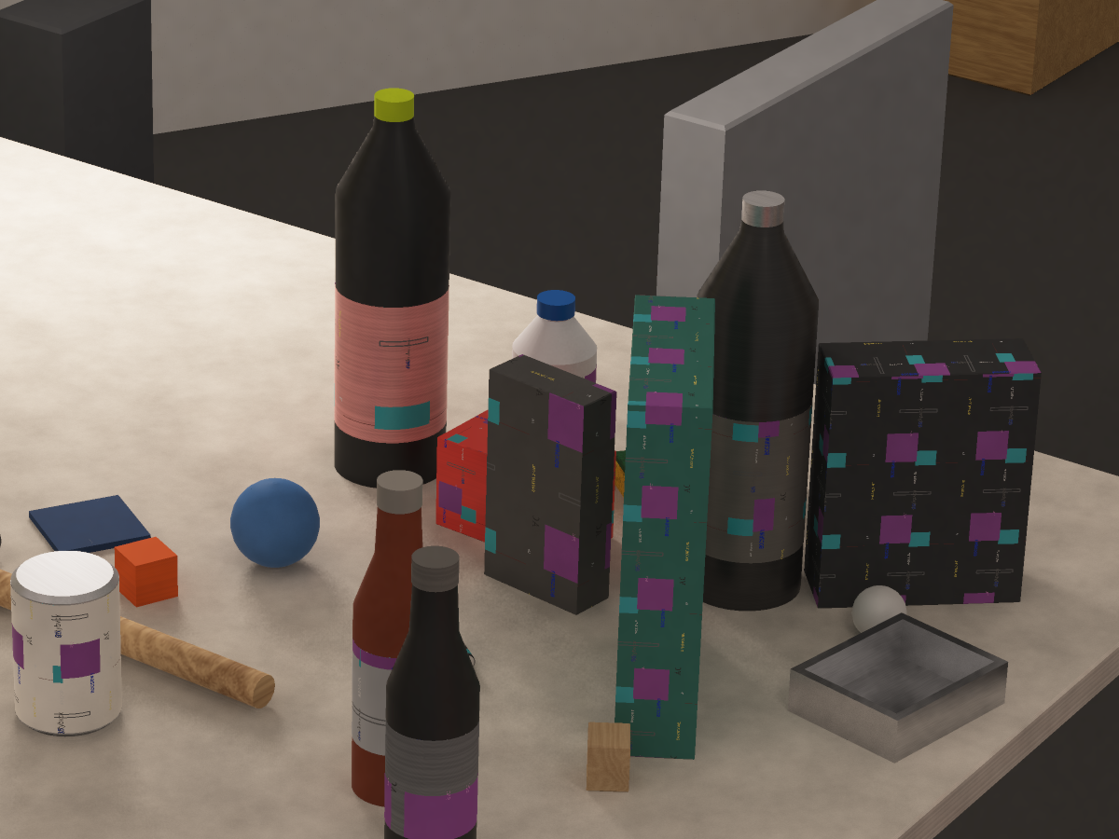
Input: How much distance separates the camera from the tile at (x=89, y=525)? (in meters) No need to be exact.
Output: 3.0
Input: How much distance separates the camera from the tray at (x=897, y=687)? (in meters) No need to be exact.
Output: 2.8
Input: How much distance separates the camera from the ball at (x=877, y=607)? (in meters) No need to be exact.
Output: 2.8
